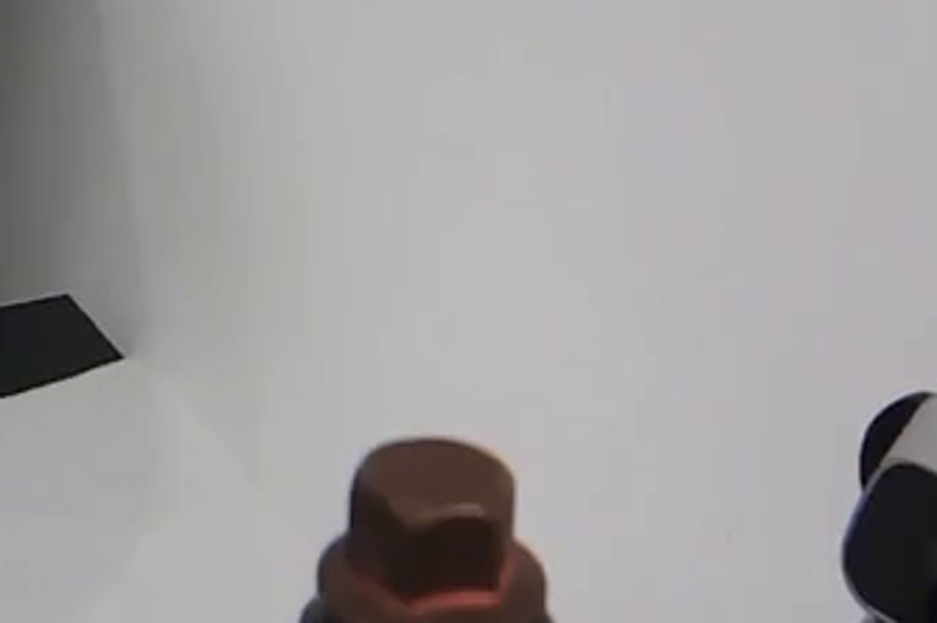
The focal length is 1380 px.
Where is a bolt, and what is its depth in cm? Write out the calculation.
Location: (430, 509)
Edge pixels: (429, 441), (429, 607)
Size in pixels = 607 - 441 = 166 px
Physical size: about 1.2 cm
Distance from the camera = focal length * physical size / size in pixels = 1380 * 1.2 / 166 = 10.0 cm
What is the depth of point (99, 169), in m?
0.622
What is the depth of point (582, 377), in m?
0.536
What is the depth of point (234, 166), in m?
0.586
